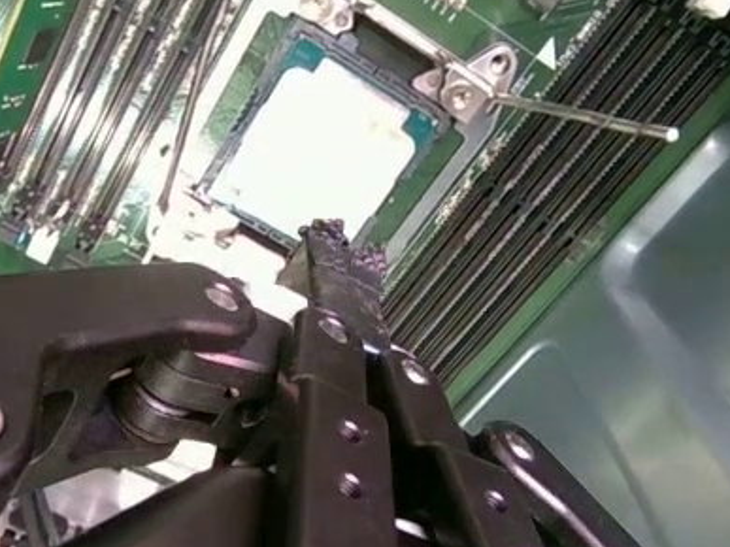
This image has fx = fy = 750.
The camera is separated from the spot at pixel (549, 57) by twenty-two centimetres.
A straight line from the spot at pixel (34, 178) to the spot at pixel (563, 232) would be sixteen centimetres long.
Measured from the camera, the spot at pixel (591, 23) sits behind the spot at pixel (80, 346) by thirteen centimetres.
The vector from the spot at pixel (80, 346) to the spot at pixel (549, 57) has a length of seventeen centimetres.
The spot at pixel (563, 232) sits twenty-four centimetres from the camera.
